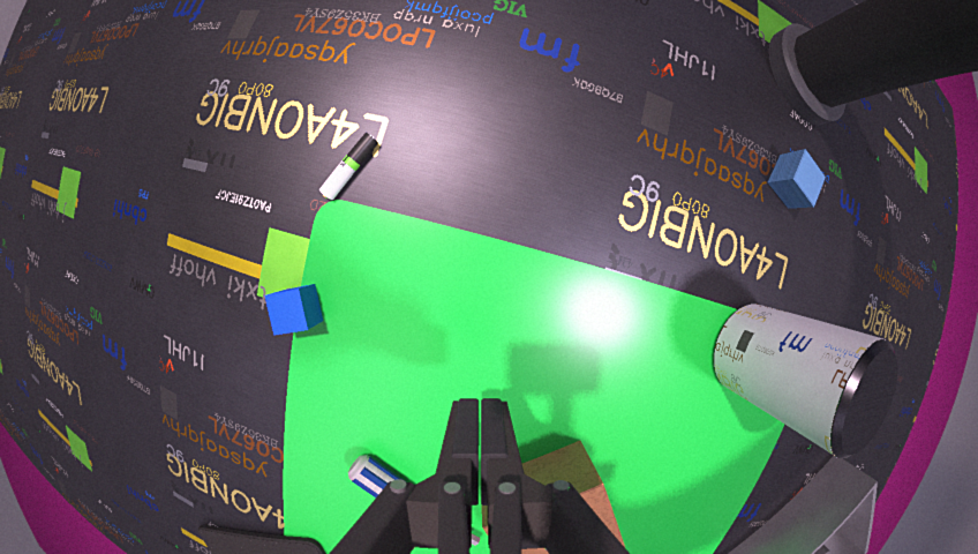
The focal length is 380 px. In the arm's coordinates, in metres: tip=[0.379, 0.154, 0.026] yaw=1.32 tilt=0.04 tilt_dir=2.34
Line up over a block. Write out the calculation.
Block: at (294, 309)
Going straight down, the gripper lands at: (477, 367)
Offset right in the picture ≈ -0.105 m
Offset up in the picture ≈ 0.039 m
Picture right, in the arm's axes = (cos(yaw), sin(yaw)) = (cos(1.32), sin(1.32)) = (0.248, 0.969)
Picture up, in the arm's axes = (-sin(yaw), cos(yaw)) = (-0.969, 0.248)
Move = offset right × picture right + offset up × picture up = -0.105 × (0.248, 0.969) + 0.039 × (-0.969, 0.248) = (-0.064, -0.092) m
Target = tip + move = (0.379, 0.154) + (-0.064, -0.092) = (0.315, 0.062) m
Distance to move = √((-0.064)² + (-0.092)²) = 0.112 m
Lined up already (within 0.02 m)? 0.112 ≥ 0.02, so no
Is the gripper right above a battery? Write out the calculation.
Battery: at (348, 166)
Going straight down, the gripper lands at: (477, 367)
Offset right in the picture ≈ -0.076 m
Offset up in the picture ≈ 0.120 m
Picture right, in the arm's axes = (cos(yaw), sin(yaw)) = (cos(1.32), sin(1.32)) = (0.248, 0.969)
Picture up, in the arm's axes = (-sin(yaw), cos(yaw)) = (-0.969, 0.248)
Move = offset right × picture right + offset up × picture up = -0.076 × (0.248, 0.969) + 0.120 × (-0.969, 0.248) = (-0.135, -0.044) m
Target = tip + move = (0.379, 0.154) + (-0.135, -0.044) = (0.244, 0.110) m
Distance to move = √((-0.135)² + (-0.044)²) = 0.142 m
Lined up (within 0.02 m)? 0.142 ≥ 0.02, so no
